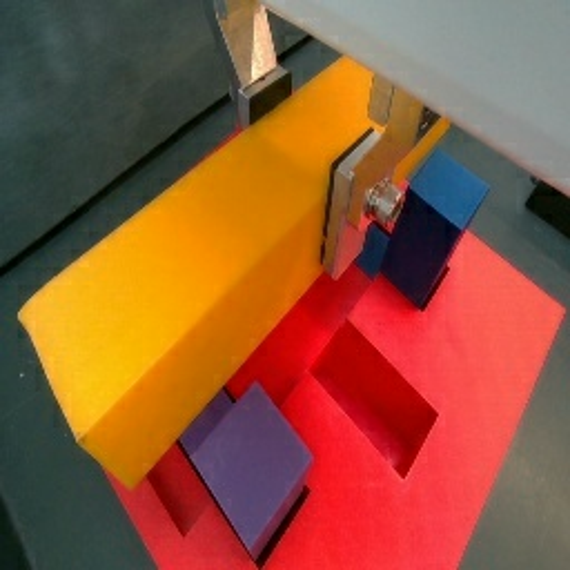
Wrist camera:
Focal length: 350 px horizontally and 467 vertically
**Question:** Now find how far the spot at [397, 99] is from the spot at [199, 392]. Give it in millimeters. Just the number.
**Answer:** 85

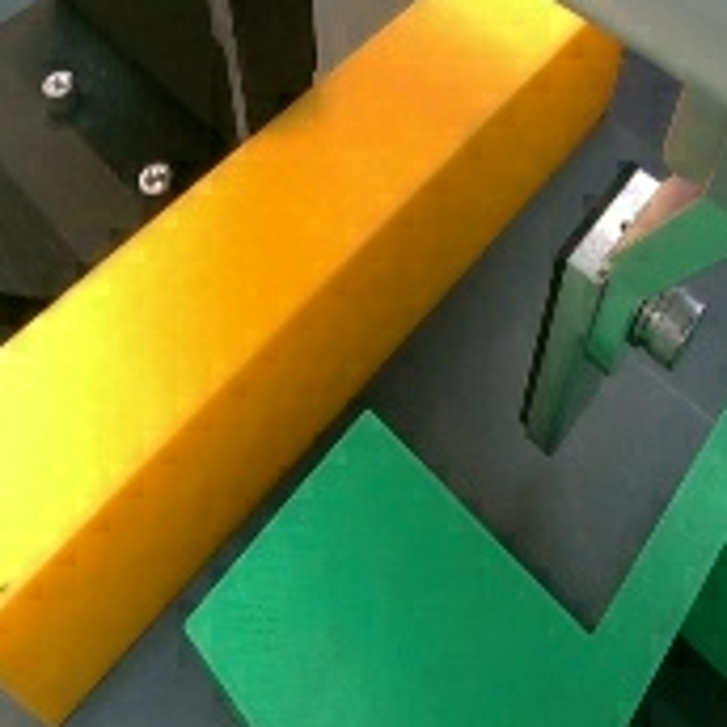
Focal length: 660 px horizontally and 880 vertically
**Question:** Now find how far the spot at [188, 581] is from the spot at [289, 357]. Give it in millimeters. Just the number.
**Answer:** 44

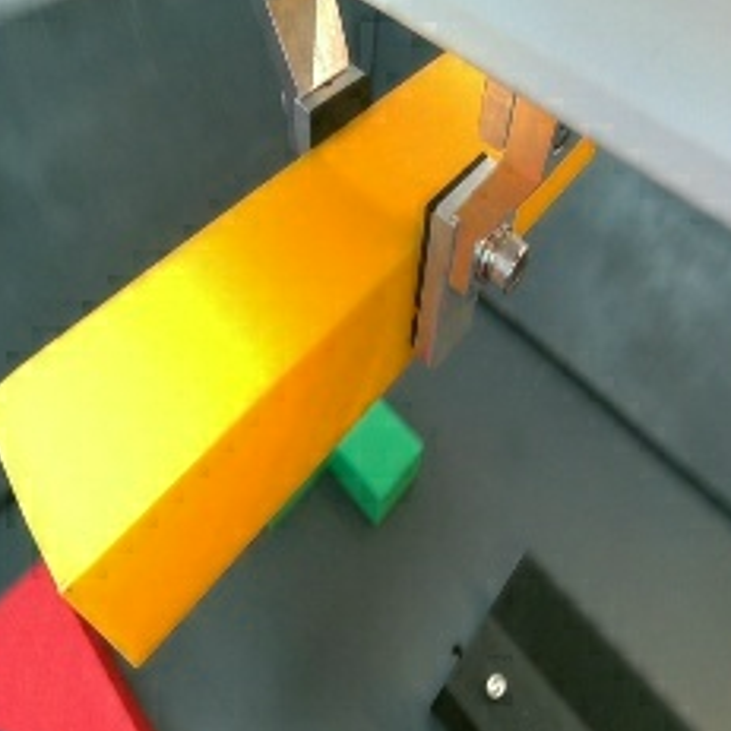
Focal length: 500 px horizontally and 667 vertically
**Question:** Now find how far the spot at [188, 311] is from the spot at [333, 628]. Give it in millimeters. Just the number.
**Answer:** 244

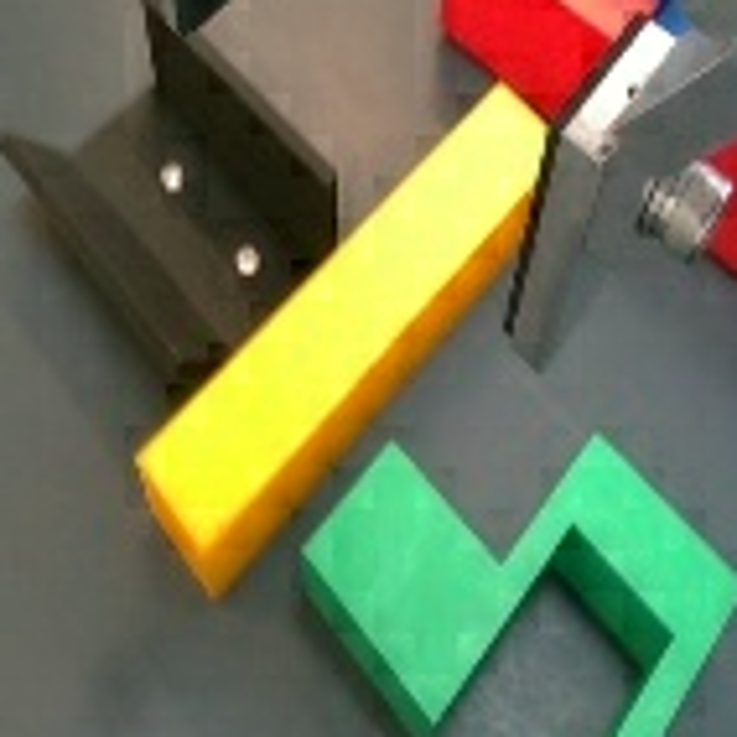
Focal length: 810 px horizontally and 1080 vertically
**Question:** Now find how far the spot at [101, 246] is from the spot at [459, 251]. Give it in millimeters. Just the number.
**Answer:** 143

